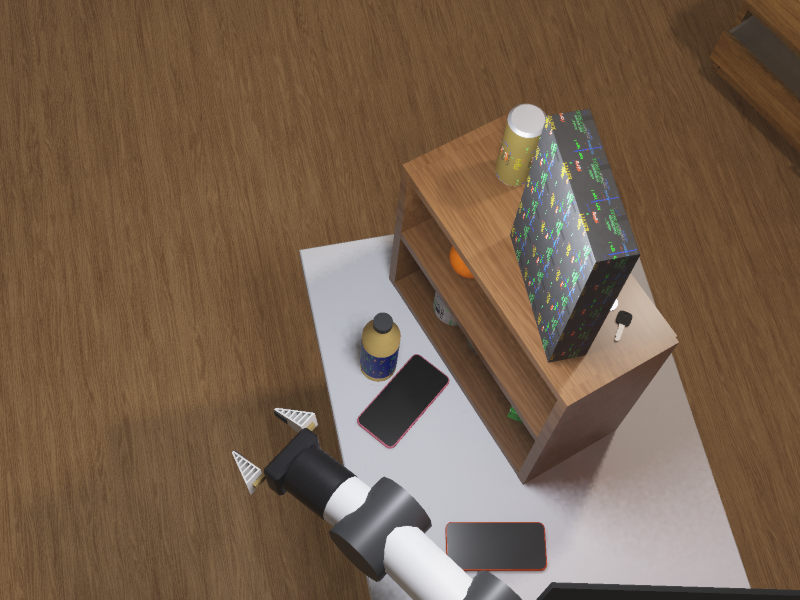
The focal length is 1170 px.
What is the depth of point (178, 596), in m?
2.47
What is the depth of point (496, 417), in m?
1.88
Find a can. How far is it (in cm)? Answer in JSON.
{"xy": [519, 144], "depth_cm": 154.8}
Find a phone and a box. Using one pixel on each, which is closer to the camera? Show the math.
Phone: at (497, 546), depth ≈ 180.0 cm
Box: at (572, 236), depth ≈ 133.5 cm
Compare the depths: 133.5 < 180.0
Closer to the camera: box
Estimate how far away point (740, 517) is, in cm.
261.1
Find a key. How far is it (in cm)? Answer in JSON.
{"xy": [622, 322], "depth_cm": 156.7}
